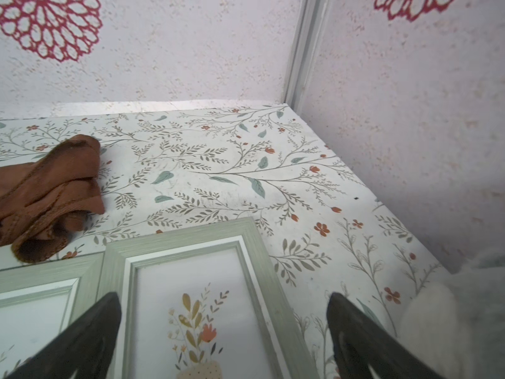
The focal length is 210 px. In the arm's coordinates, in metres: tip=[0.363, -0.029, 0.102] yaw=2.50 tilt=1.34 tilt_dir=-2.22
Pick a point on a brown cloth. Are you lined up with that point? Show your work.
Brown cloth: pixel (21, 206)
Spot straight below the gripper: (222, 360)
Offset right in the image ≈ -0.194 m
Offset up in the image ≈ 0.102 m
Image right, in the arm's axes = (cos(yaw), sin(yaw)) = (cos(2.50), sin(2.50)) = (-0.801, 0.598)
Image up, in the arm's axes = (-sin(yaw), cos(yaw)) = (-0.598, -0.801)
Move = offset right × image right + offset up × image up = -0.194 × (-0.801, 0.598) + 0.102 × (-0.598, -0.801) = (0.094, -0.198) m
New position = tip + move = (0.363, -0.029) + (0.094, -0.198) = (0.457, -0.227) m
Distance to move = √(0.094² + (-0.198)²) = 0.219 m
Lined up (within 0.02 m)? 0.219 ≥ 0.02, so no
